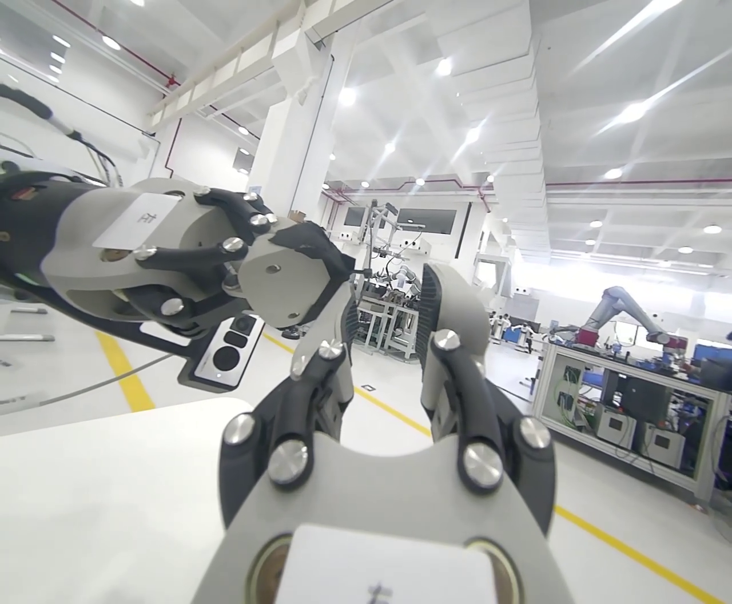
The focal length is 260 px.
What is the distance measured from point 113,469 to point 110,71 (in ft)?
39.32

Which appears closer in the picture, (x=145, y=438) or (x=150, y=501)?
(x=150, y=501)

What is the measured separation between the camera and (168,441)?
0.41m

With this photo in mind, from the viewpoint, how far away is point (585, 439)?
232.3 cm

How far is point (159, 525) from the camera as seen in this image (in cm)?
29.0

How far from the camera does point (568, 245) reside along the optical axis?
873.7 cm

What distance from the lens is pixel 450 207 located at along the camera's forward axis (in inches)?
361.63

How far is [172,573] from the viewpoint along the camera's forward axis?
25.2cm

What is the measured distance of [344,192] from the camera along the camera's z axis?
941.5 centimetres

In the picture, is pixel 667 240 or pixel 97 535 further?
pixel 667 240

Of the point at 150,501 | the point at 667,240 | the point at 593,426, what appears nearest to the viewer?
the point at 150,501

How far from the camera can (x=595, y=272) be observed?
325.81 inches

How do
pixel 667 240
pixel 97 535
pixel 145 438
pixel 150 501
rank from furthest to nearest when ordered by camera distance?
pixel 667 240 → pixel 145 438 → pixel 150 501 → pixel 97 535

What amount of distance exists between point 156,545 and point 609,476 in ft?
10.28

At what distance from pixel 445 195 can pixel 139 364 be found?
922.5cm

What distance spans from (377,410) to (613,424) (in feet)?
7.24

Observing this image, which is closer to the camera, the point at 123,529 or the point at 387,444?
the point at 123,529

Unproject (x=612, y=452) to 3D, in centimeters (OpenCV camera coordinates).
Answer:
(198.6, 149.5, 225.0)

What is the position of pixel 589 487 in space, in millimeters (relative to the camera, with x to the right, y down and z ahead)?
(1502, 1522, 1899)

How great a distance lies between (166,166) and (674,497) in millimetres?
12090

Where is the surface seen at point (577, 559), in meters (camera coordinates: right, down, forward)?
(0.939, 1.370, 1.254)

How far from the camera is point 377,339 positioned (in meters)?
4.27

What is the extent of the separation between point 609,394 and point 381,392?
2.51 m
